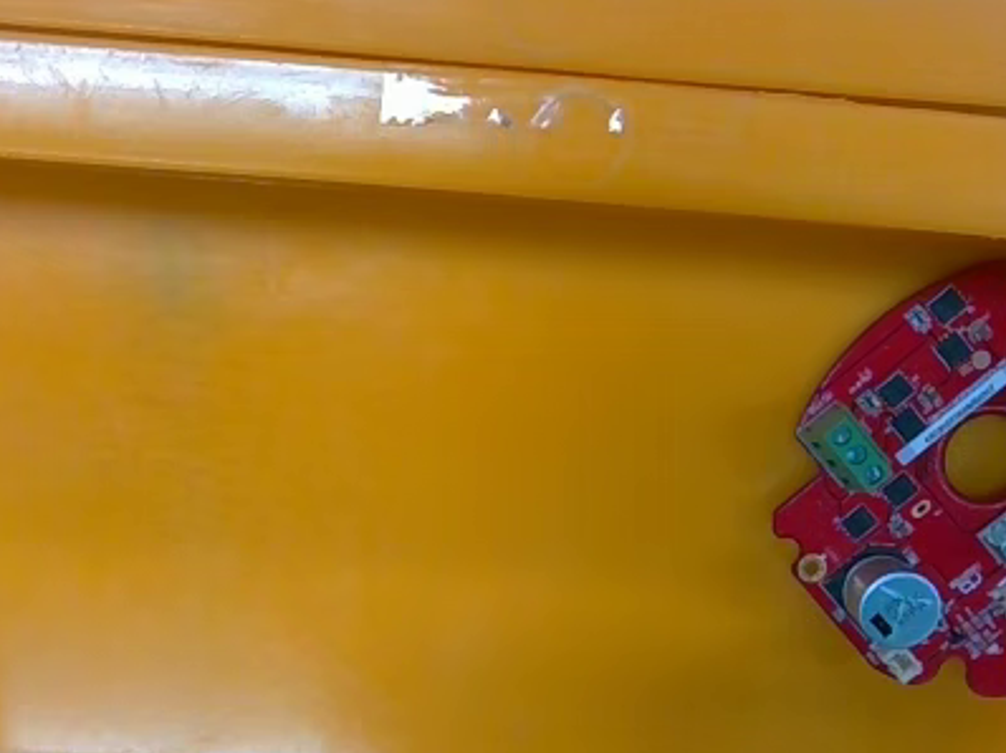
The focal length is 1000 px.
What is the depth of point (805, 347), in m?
0.203
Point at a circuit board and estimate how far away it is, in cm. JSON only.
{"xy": [883, 534], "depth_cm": 20.9}
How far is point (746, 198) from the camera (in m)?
0.131
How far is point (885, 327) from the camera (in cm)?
20.1
